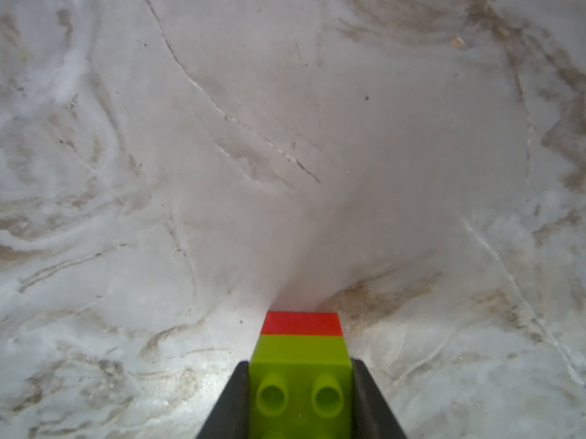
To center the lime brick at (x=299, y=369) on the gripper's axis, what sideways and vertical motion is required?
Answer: 0.1 centimeters left and 1.3 centimeters up
